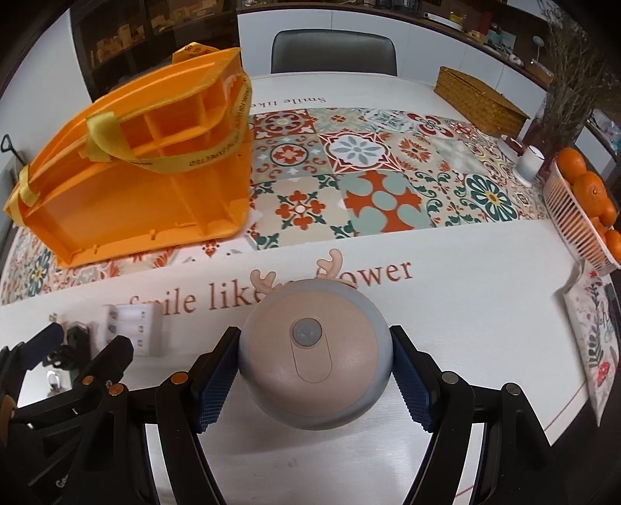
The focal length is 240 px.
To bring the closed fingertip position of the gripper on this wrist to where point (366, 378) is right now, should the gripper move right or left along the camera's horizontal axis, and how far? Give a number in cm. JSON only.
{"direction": "right", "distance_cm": 2.0}

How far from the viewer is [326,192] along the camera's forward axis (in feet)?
0.823

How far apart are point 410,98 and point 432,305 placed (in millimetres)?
508

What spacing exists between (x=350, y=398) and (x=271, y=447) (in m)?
0.104

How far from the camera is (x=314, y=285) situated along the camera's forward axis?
0.106 metres

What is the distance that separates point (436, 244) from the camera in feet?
0.731

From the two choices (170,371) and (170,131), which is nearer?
(170,131)

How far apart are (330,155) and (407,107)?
28.4 cm

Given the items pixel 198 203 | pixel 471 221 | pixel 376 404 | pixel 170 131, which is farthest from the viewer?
pixel 471 221

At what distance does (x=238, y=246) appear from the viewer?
0.708 feet

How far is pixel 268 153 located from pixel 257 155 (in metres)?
0.015

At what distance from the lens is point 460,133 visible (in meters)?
0.363

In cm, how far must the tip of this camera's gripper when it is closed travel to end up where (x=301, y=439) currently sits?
8.8

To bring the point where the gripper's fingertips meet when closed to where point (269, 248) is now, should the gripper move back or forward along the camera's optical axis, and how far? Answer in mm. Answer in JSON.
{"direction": "forward", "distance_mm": 86}

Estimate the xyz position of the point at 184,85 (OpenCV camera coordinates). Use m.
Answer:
(-0.157, -0.221, 0.196)

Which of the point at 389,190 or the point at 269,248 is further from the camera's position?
the point at 389,190

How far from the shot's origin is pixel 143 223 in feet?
0.611

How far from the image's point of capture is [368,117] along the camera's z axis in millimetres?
351

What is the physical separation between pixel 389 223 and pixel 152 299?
0.245 m

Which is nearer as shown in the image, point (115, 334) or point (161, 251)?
point (115, 334)

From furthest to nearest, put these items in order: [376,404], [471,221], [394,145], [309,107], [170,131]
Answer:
[309,107], [394,145], [471,221], [376,404], [170,131]

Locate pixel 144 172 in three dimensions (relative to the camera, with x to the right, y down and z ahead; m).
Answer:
(-0.128, -0.072, 0.136)

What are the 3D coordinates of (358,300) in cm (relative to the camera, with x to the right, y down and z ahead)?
(1.9, 1.4, 10.3)

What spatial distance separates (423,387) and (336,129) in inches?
14.11

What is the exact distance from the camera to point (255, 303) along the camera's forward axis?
0.621 feet

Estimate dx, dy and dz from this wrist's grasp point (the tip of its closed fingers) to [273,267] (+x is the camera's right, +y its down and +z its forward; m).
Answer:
(-0.037, -0.037, 0.077)

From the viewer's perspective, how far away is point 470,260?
8.47 inches
